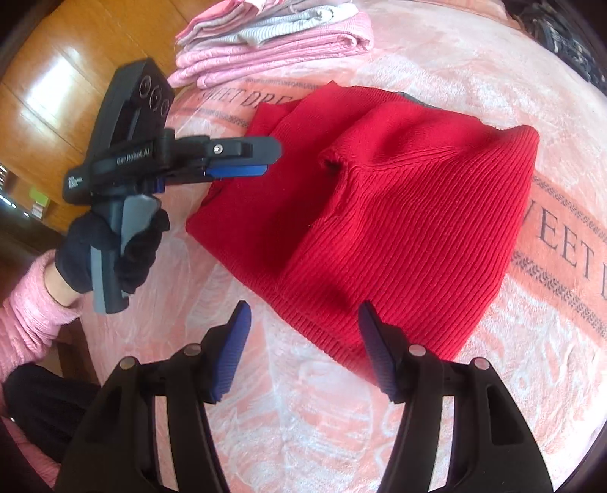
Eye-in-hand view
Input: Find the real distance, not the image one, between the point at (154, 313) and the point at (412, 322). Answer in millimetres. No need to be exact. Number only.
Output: 280
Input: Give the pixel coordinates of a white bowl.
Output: Not in this picture
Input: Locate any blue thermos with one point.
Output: Not in view
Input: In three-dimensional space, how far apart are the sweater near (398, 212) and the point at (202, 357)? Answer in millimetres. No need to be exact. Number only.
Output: 133
